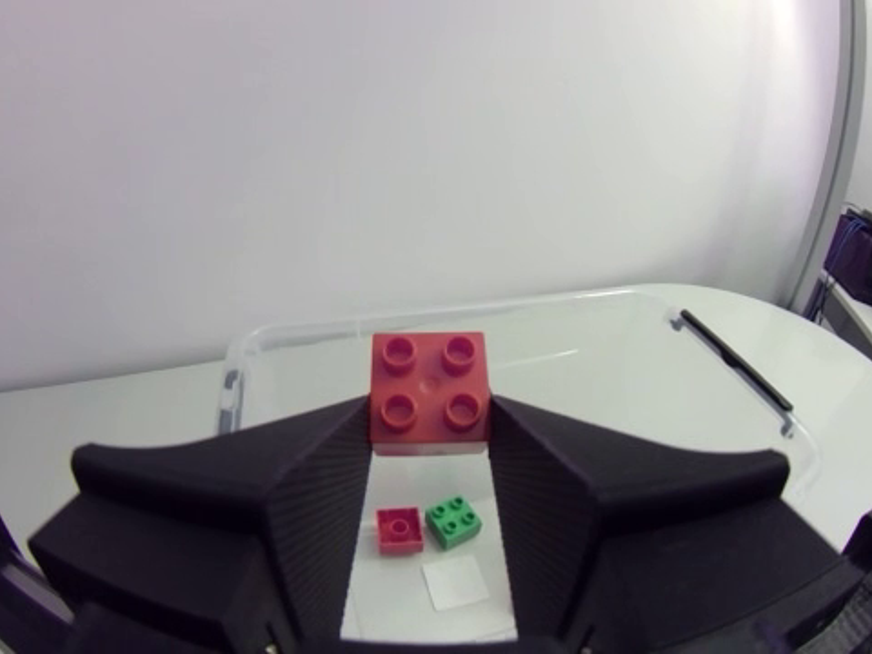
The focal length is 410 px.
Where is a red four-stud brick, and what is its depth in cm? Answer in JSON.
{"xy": [431, 389], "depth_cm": 10.3}
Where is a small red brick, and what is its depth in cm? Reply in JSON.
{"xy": [402, 527], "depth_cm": 26.7}
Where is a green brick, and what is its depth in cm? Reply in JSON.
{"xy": [455, 520], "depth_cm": 27.1}
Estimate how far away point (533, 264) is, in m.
0.581
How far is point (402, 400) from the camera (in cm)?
10.1
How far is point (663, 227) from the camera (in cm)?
67.1
